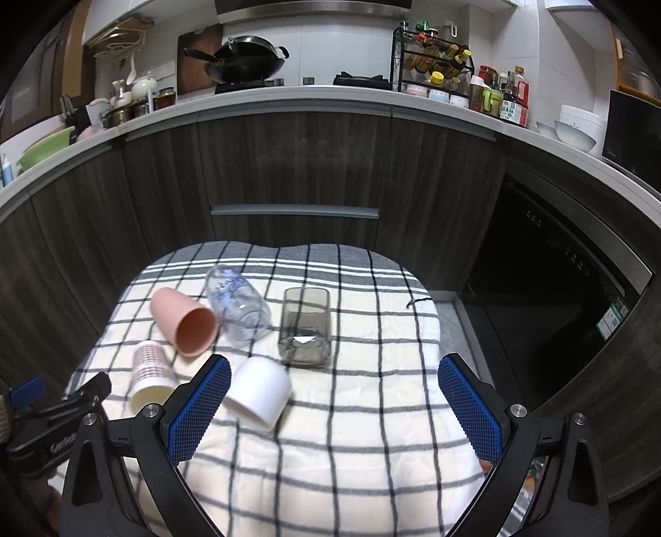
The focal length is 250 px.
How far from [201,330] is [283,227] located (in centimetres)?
57.9

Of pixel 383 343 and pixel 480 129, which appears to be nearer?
pixel 383 343

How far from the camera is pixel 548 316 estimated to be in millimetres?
467

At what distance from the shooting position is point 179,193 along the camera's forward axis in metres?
0.745

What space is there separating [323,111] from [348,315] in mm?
570

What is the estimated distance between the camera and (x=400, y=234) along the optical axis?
0.853 meters

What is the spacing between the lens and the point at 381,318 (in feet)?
1.248

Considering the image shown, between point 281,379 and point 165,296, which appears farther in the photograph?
point 165,296

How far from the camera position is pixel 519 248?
591 mm

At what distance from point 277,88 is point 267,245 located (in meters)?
0.544

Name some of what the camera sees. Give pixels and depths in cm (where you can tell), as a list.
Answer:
- grey glass [305, 326]
- white cup [260, 390]: 22.2 cm
- cloth [351, 434]: 24.6 cm
- patterned cup [151, 376]: 20.9 cm

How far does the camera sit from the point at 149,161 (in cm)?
65.0

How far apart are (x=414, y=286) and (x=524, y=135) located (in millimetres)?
567

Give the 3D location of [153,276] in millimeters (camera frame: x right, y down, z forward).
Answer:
(-372, -16, 427)

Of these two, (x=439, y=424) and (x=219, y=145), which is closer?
(x=439, y=424)

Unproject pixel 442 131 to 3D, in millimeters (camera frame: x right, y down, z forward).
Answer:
(321, -454, 607)

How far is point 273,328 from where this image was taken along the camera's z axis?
35.9 centimetres

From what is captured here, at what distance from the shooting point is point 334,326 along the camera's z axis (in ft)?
1.202
